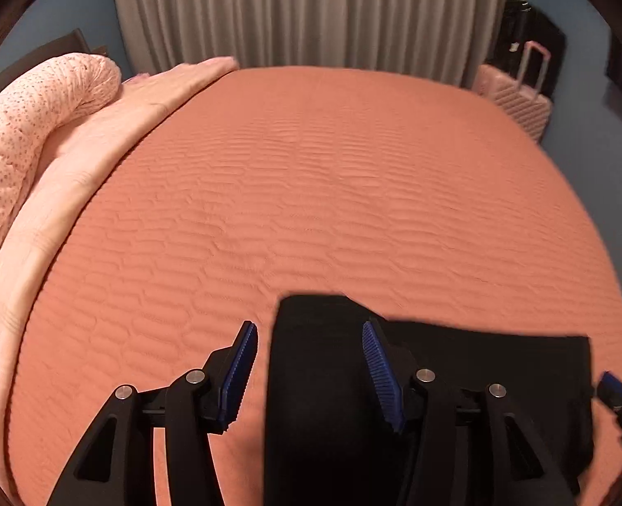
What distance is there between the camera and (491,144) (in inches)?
18.48

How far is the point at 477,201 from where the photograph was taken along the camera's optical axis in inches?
13.04

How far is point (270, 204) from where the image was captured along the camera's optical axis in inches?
12.34

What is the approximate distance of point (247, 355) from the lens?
9.7 cm

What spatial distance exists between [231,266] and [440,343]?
0.220 meters

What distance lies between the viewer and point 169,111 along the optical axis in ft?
1.726

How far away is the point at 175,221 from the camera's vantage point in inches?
11.76

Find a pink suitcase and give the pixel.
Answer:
(515, 101)

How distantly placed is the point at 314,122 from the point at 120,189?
38.2 cm

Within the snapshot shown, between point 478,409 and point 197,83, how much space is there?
0.919 m

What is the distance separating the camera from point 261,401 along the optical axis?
0.181m

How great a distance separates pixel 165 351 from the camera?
20.1 centimetres

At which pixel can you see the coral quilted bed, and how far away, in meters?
(309, 192), 0.328 meters

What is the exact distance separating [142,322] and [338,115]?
503 mm

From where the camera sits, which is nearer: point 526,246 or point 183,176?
point 526,246

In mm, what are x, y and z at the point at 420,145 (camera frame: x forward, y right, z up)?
(418, 203, 202)

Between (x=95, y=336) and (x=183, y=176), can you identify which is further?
(x=183, y=176)

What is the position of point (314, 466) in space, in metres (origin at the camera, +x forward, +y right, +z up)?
(0.128, 0.003, -0.143)

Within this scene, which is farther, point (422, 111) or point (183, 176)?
point (422, 111)
